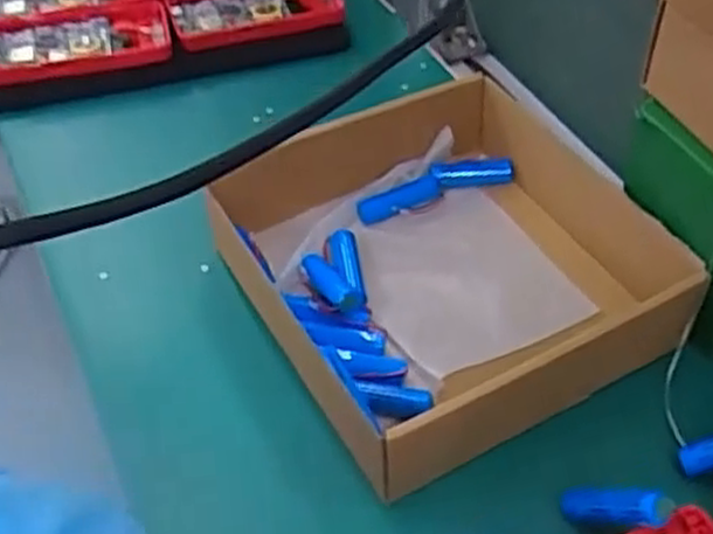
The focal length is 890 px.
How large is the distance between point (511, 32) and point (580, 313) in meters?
0.84

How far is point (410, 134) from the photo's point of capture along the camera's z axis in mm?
538

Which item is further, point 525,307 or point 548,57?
point 548,57

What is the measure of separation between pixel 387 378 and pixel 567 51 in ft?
2.98

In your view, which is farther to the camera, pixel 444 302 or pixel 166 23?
pixel 166 23

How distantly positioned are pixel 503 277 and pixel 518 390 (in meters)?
0.10

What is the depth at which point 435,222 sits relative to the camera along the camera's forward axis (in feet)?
1.72

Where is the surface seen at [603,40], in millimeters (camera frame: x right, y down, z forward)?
(345, -316, 1212)

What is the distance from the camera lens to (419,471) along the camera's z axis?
0.40 meters

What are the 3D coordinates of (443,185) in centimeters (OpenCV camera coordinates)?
(5.4, -5.0, 54.2)

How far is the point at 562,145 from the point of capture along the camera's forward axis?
51.6 cm

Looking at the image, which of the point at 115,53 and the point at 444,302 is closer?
the point at 444,302

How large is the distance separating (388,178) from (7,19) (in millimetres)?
313

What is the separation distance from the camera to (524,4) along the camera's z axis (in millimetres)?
1170

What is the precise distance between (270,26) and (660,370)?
1.211 feet

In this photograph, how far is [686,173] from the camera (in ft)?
1.39

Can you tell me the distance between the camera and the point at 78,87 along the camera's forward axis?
61.7 cm

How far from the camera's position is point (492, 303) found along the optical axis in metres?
0.47

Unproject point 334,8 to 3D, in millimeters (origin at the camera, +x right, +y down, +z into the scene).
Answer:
(-15, -192, 668)

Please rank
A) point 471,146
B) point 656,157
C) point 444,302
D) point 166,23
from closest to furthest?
1. point 656,157
2. point 444,302
3. point 471,146
4. point 166,23

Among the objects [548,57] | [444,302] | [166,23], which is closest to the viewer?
[444,302]

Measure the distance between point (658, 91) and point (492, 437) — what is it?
0.19m

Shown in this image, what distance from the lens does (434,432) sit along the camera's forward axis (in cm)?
37.8
